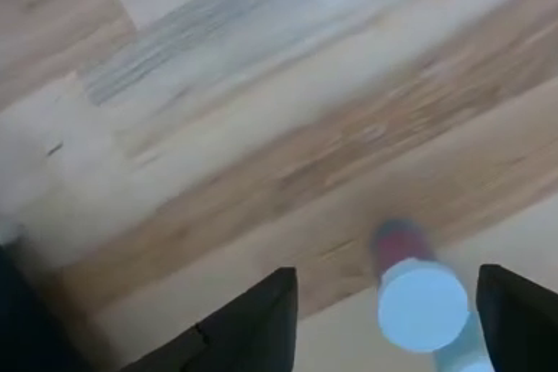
Prompt: What's the fingertip-to-target distance if the target is the white cap at (421,293) (cm)? A rough figure will do.
Response: Around 3cm, I'd say.

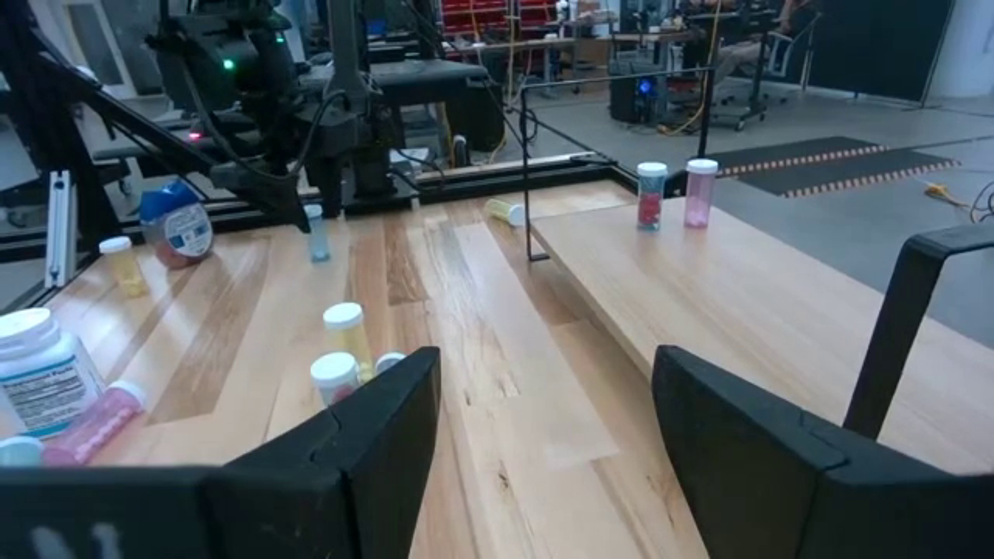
Prompt: What's the fingertip-to-target distance if the target is the pink bottle at (104,418) (cm)? A rough figure will do.
Response: Around 38cm, I'd say.

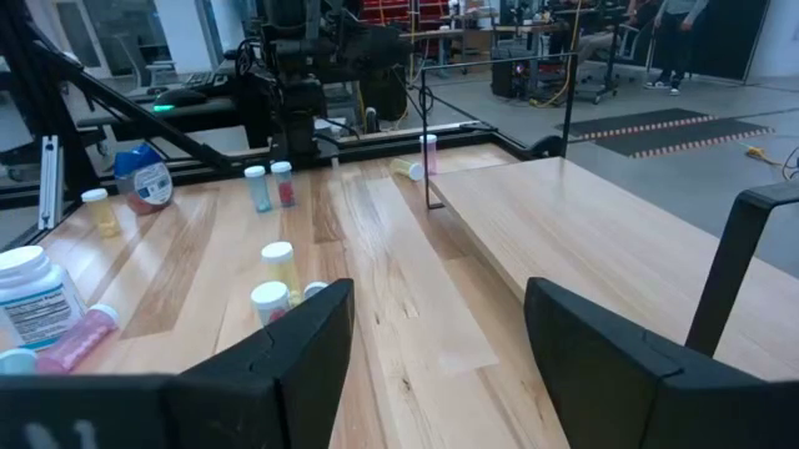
Prompt: What's the fingertip-to-target distance if the target is the pink bottle at (59,357) (cm)? A rough figure will do.
Response: Around 37cm, I'd say.

